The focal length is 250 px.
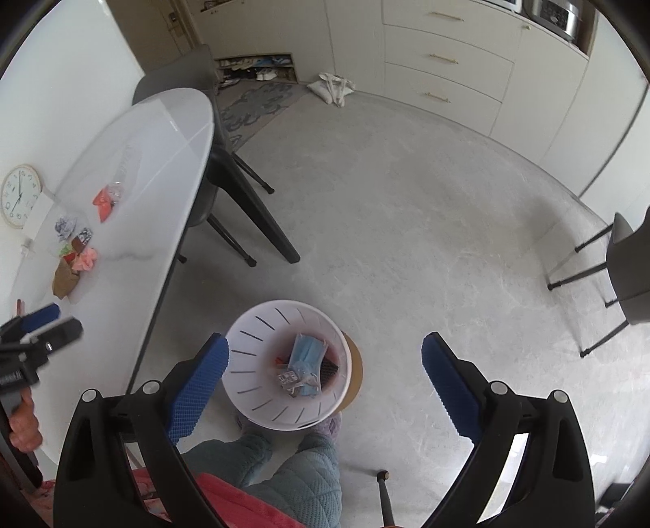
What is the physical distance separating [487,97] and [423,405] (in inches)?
64.76

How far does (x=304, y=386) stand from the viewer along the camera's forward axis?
56.9cm

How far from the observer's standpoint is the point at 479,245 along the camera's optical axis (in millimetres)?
995

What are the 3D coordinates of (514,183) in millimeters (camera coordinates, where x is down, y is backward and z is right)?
(-494, -1101, 1114)

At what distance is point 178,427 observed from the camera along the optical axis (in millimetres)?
61

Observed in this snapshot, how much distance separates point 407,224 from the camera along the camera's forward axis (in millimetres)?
1082

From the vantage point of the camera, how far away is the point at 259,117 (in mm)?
1597

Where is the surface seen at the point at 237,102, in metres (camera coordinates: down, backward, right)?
(-1.458, -1.776, -0.775)

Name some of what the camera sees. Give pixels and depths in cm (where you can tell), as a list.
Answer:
- blue face mask (309, 355): 60.1 cm
- white slotted bin (252, 349): 53.1 cm
- white bag (333, 87): 149.7 cm
- wall clock (19, 195)
- dark chair (200, 206)

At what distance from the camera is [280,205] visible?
1.218 metres

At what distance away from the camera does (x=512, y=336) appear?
0.819 metres

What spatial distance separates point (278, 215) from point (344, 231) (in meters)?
0.337

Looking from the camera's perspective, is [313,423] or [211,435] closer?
[313,423]

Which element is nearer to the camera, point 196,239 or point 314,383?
point 314,383

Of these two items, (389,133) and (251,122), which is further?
(251,122)

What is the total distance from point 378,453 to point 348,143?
60.57 inches

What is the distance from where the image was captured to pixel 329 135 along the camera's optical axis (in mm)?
1391

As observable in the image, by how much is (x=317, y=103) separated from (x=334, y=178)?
0.825 metres
